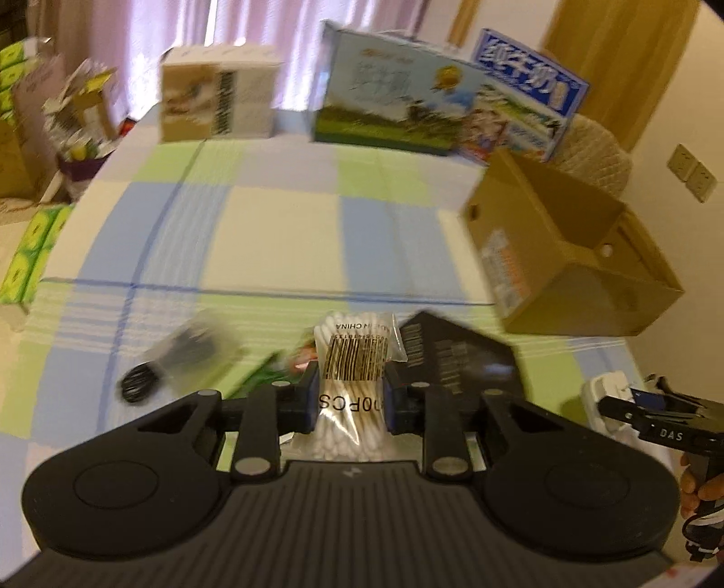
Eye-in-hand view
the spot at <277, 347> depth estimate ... 287 millimeters.
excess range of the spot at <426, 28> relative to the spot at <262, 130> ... 536 millimeters.
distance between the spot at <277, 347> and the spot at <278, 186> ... 237 millimeters.
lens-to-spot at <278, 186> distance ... 428 millimeters.
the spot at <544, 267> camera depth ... 302 millimeters.
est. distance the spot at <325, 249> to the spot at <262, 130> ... 260 millimeters.
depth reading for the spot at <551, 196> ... 458 millimeters.
